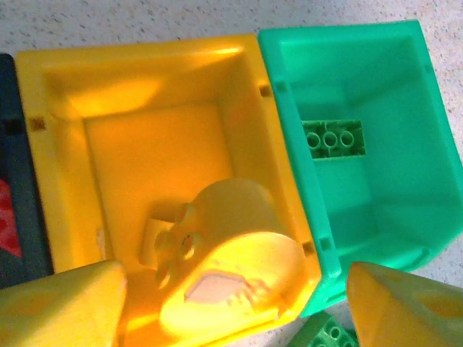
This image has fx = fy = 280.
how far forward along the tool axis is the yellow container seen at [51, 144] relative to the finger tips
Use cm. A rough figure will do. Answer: 5 centimetres
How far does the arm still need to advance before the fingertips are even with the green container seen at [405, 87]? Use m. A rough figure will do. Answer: 0.14 metres
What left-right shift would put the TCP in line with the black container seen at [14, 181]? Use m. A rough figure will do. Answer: left 0.09 metres
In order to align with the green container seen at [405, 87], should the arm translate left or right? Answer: right
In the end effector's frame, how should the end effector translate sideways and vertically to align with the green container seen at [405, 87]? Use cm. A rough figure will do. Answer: right 12 centimetres, up 4 centimetres
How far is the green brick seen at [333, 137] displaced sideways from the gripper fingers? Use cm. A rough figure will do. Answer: right 8 centimetres
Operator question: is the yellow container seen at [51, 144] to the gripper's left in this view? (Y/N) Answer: Y
